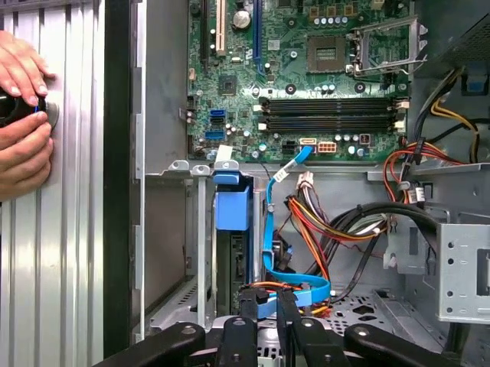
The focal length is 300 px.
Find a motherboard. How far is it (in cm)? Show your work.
Position in the image: (289, 76)
Edge pixels: (187, 81), (408, 81)
Span in the image = 408 - 187 = 221 px
Real span ≈ 25.0 cm
Depth = focal length · real span / span in the image = 300 · 25.0 / 221 = 33.9 cm
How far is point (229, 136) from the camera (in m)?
0.354
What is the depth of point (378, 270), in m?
0.347
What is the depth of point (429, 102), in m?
0.316
